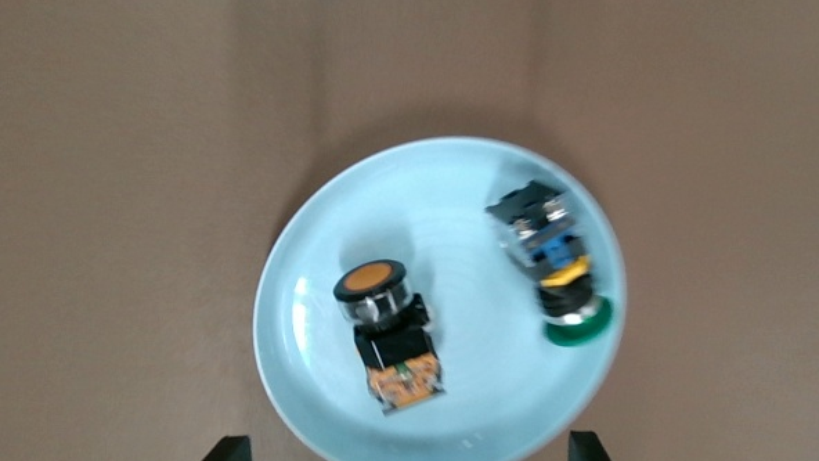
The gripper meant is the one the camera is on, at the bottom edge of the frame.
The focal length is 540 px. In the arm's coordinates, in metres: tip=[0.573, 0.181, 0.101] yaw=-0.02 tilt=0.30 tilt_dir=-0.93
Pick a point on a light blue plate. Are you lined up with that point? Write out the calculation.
Light blue plate: pixel (471, 381)
Where the gripper would land: (388, 322)
Gap right in the image ≈ 0.045 m
Gap up in the image ≈ -0.058 m
Image right, in the arm's axes = (cos(yaw), sin(yaw)) = (cos(-0.02), sin(-0.02)) = (1.000, -0.020)
Image up, in the arm's axes = (-sin(yaw), cos(yaw)) = (0.020, 1.000)
Move = gap right × image right + gap up × image up = 0.045 × (1.000, -0.020) + (-0.058) × (0.020, 1.000) = (0.044, -0.059) m
Goal = tip + move = (0.573, 0.181) + (0.044, -0.059) = (0.617, 0.122) m
Length of the move = √(0.044² + (-0.059)²) = 0.074 m
Lined up (within 0.02 m)? 0.074 ≥ 0.02, so no
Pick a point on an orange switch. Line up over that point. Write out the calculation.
Orange switch: pixel (385, 326)
Where the gripper would land: (388, 322)
Gap right in the image ≈ -0.002 m
Gap up in the image ≈ -0.003 m
Image right, in the arm's axes = (cos(yaw), sin(yaw)) = (cos(-0.02), sin(-0.02)) = (1.000, -0.020)
Image up, in the arm's axes = (-sin(yaw), cos(yaw)) = (0.020, 1.000)
Move = gap right × image right + gap up × image up = -0.002 × (1.000, -0.020) + (-0.003) × (0.020, 1.000) = (-0.002, -0.003) m
Goal = tip + move = (0.573, 0.181) + (-0.002, -0.003) = (0.571, 0.178) m
Length of the move = √((-0.002)² + (-0.003)²) = 0.004 m
Lined up before the move (within 0.02 m)? 0.004 < 0.02, so yes
